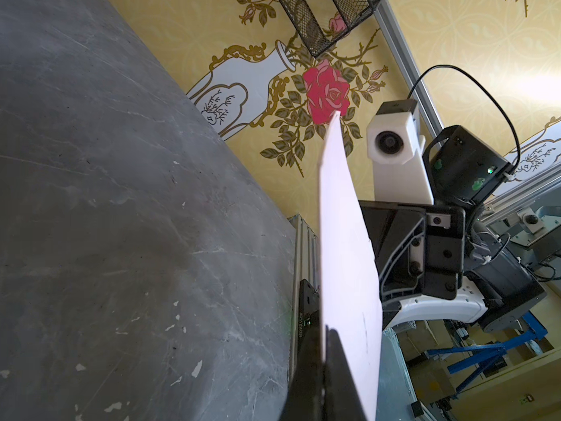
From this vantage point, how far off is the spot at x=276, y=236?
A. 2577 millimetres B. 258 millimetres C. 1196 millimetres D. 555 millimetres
D.
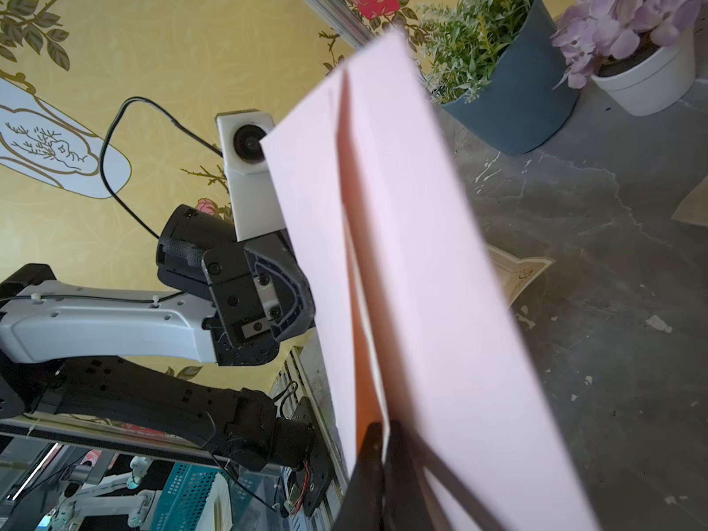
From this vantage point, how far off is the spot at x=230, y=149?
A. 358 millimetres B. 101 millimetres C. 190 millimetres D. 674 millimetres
C.
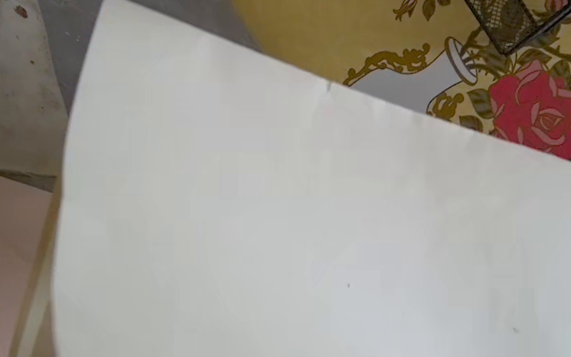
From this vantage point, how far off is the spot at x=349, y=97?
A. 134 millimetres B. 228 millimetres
A.
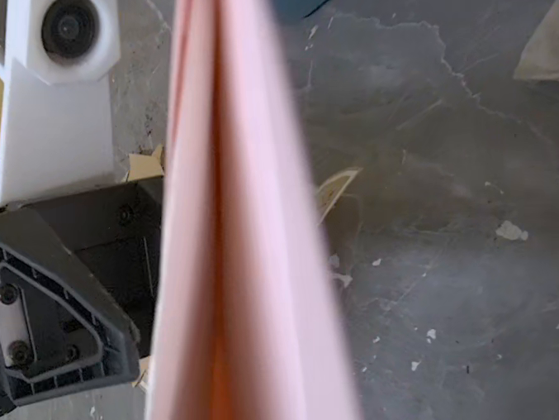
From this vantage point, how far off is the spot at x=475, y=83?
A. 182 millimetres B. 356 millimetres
B.
